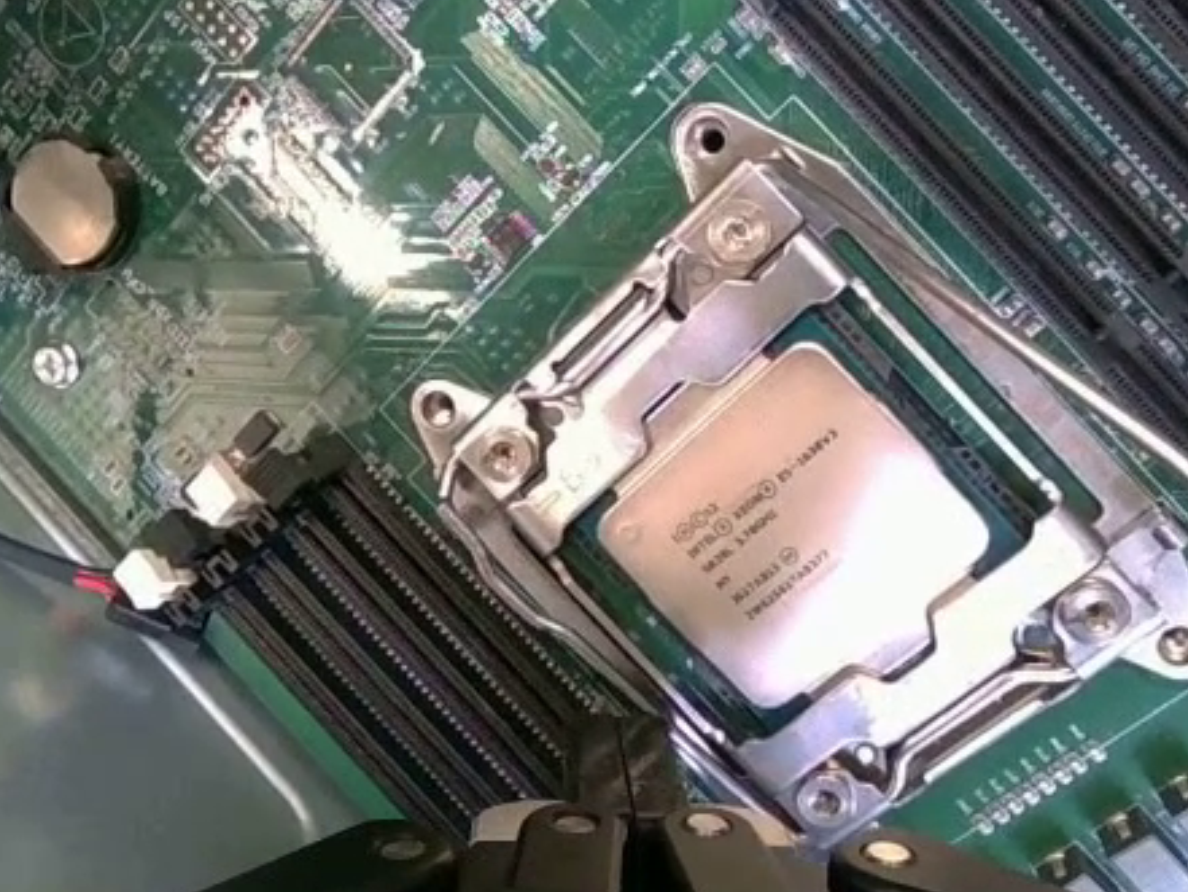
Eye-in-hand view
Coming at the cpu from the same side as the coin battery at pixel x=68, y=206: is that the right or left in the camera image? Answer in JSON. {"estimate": "left"}
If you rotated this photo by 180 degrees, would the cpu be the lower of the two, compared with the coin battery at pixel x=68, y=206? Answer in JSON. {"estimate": "no"}
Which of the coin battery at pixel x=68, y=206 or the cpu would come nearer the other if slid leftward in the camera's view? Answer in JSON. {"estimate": "the cpu"}
